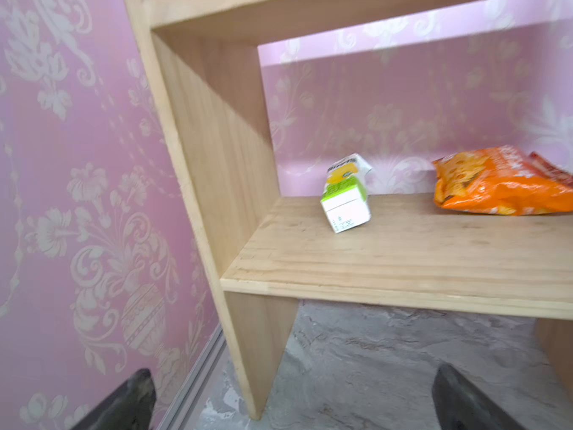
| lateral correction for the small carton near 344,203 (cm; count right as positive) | 5.4 |
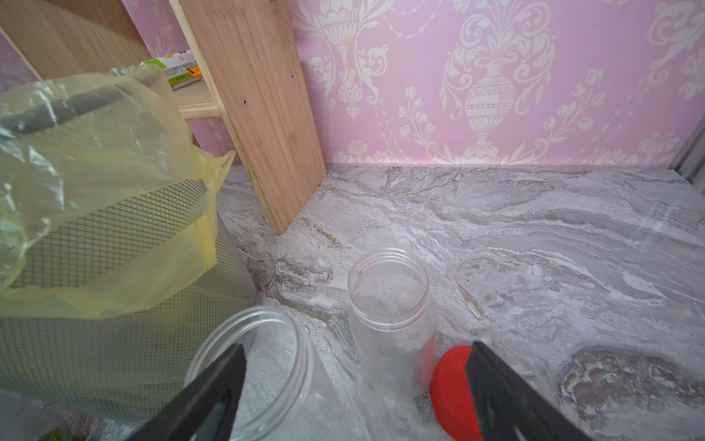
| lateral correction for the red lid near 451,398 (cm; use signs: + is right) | 8.3 |
